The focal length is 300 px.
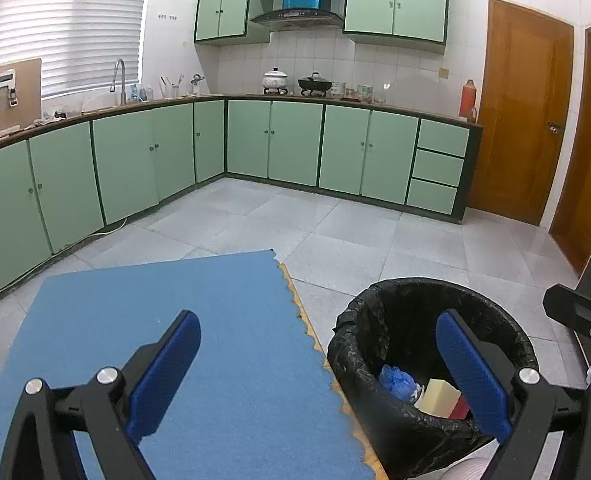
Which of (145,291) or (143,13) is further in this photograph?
(143,13)

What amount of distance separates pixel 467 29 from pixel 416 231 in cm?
189.7

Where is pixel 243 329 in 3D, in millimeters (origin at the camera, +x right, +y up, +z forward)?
(-83, -139, 451)

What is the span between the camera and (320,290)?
4.482 feet

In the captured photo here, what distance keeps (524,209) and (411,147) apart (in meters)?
1.40

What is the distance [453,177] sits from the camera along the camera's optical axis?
196.3 centimetres

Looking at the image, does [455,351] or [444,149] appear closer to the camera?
[455,351]

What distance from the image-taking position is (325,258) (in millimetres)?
1616

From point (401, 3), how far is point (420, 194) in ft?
5.00

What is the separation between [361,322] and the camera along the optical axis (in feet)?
1.49

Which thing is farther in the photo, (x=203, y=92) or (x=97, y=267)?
(x=203, y=92)

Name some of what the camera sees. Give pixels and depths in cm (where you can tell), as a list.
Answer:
- pale yellow sponge [437,402]: 44.4 cm
- blue mat [203,355]

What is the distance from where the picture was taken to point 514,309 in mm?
1219

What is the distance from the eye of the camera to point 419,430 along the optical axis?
0.28 meters

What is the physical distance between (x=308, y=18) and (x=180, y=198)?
1.82m

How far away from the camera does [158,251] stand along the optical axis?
1.60m

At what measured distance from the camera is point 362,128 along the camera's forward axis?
211.0 centimetres

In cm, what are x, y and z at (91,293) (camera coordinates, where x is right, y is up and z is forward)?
(-40.2, -10.7, 48.6)
